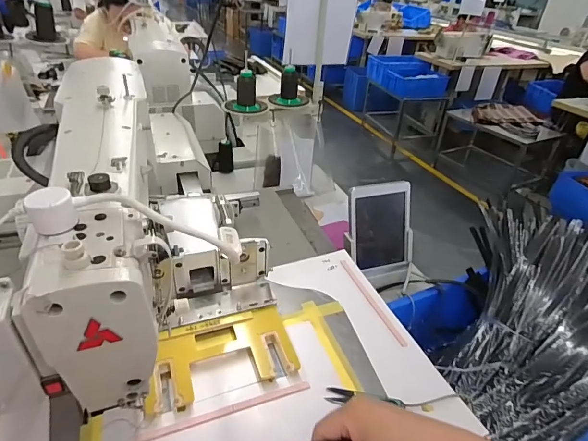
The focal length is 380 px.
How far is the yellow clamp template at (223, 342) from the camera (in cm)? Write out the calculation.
Edge pixels: (144, 405), (297, 354)
Real span ≈ 23.6 cm
Apparent span = sqrt((297 - 144)^2 + (405 - 354)^2) = 161 px
Distance = focal length * real span / apparent span = 380 * 23.6 / 161 = 55.7 cm
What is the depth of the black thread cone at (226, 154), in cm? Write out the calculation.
Edge pixels: (224, 139), (226, 173)
Real span ≈ 12.0 cm
Apparent span = sqrt((226 - 224)^2 + (173 - 139)^2) = 34 px
Distance = focal length * real span / apparent span = 380 * 12.0 / 34 = 134.1 cm
